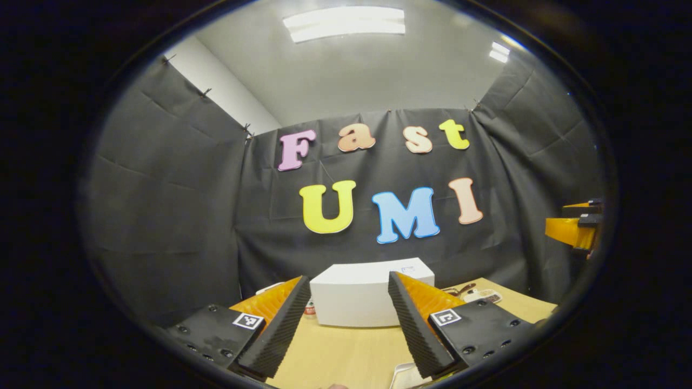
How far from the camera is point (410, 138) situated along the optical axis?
1075mm

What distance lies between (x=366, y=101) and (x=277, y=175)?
209.1cm

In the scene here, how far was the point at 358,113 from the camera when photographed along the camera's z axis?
121.6cm

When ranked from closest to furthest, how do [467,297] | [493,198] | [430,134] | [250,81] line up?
[467,297] → [493,198] → [430,134] → [250,81]

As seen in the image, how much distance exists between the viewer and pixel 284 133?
1270 millimetres

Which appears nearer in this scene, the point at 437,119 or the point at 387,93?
the point at 437,119

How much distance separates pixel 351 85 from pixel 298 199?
214.6 cm

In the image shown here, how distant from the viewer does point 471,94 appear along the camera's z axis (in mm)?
1613

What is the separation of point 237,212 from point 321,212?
0.62 m

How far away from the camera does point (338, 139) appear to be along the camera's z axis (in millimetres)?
1162

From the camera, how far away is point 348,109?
8.206ft

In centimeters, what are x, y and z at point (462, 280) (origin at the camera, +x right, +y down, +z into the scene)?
(67.0, 53.7, 72.9)

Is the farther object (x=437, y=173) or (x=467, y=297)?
(x=437, y=173)

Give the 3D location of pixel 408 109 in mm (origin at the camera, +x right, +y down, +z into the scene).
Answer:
(508, -822, 1176)

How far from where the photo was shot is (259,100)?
2.15 m

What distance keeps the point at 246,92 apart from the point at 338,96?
1.46 metres

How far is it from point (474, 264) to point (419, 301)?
102.7 centimetres

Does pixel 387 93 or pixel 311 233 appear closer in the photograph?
pixel 311 233

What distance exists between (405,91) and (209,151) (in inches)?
100.44

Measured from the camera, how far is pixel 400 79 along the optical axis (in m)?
1.77

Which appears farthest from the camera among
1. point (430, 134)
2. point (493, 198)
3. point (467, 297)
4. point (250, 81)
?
point (250, 81)

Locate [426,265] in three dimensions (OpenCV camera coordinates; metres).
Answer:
(0.443, 0.421, 0.818)

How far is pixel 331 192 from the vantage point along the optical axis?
1.03 metres
